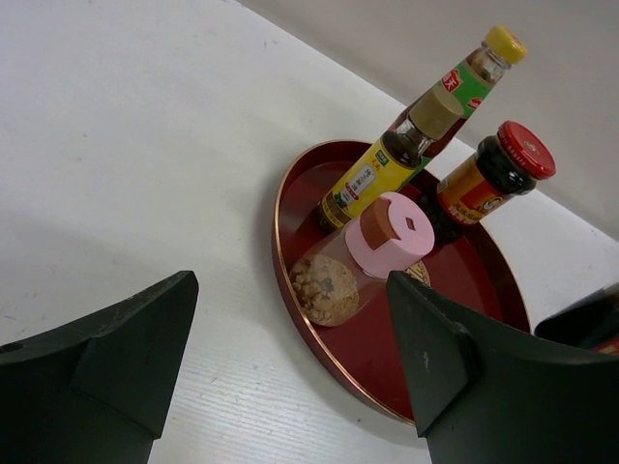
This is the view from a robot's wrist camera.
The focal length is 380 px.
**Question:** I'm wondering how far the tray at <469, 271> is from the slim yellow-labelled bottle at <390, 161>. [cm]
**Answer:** 22.0 cm

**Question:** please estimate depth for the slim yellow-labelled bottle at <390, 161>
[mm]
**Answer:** 281 mm

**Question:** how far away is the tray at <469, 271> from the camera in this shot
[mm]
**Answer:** 433 mm

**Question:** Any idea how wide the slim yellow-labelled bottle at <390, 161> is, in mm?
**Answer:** 37 mm

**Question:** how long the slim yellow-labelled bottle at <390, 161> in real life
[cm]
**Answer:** 15.0 cm

